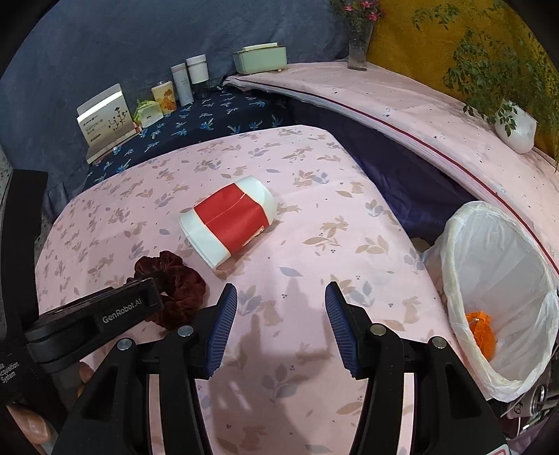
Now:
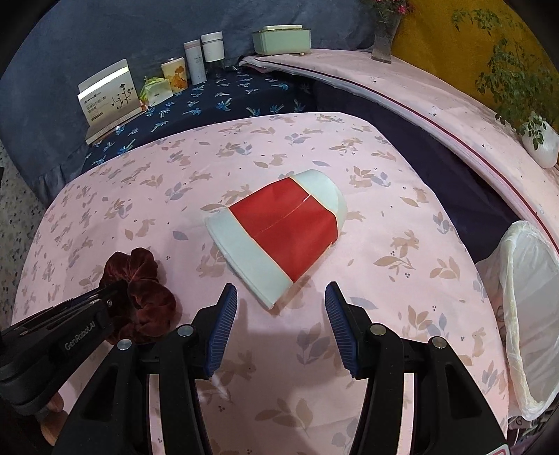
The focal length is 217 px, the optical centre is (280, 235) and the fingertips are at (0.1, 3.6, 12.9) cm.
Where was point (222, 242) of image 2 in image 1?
[189, 232]
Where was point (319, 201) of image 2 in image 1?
[251, 197]
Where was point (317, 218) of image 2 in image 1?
[248, 209]
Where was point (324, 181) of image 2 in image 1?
[255, 182]
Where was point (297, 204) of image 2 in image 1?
[236, 200]
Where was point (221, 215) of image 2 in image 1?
[189, 213]
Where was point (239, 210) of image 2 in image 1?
[200, 209]
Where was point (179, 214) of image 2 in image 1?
[164, 217]
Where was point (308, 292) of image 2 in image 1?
[248, 264]
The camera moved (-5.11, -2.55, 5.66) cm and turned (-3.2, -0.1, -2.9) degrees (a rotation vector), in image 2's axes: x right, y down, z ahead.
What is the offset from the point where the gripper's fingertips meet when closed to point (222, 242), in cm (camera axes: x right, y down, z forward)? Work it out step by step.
Match in image 1: (189, 232)
Lens distortion: too large to triangulate
Depth: about 13.2 cm
Right of the camera: about -3.7 cm
Down from the camera: about 0.4 cm
Offset = (right, down, depth) - fingertips = (-3.7, 0.4, 13.2) - (0.1, 3.6, 12.9) = (-3.8, -3.2, 0.3) cm
If I closed now, would that point be between the fingertips? no
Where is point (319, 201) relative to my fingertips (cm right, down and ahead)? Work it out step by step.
Match in image 1: (251, 197)
Lens distortion: small
Corrected for the turn = (251, 197) rotated by (3.2, 0.1, 2.9) degrees = (253, 183)
Parallax in x = 253 - 319 = -66 px
Pixels from centre = 253 - 280 = -27 px
Depth = (focal length * move right - pixels from centre * move ahead) / parallax = (217 * (-5.11) - (-27) * 5.66) / (-66) = (-1108.87 - (-152.82)) / (-66) = -956.05 / (-66) = 14.5 cm
Right of the camera = (x - centre x) * depth / focal length = (319 - 280) * 14.5 / 217 = 2.6 cm
Down from the camera = (y - centre y) * depth / focal length = (201 - 235) * 14.5 / 217 = -2.3 cm
Offset = (right, down, depth) - fingertips = (2.6, -2.3, 14.5) - (0.1, 3.6, 12.9) = (2.5, -5.9, 1.6) cm
If I closed now, would that point be between the fingertips? no
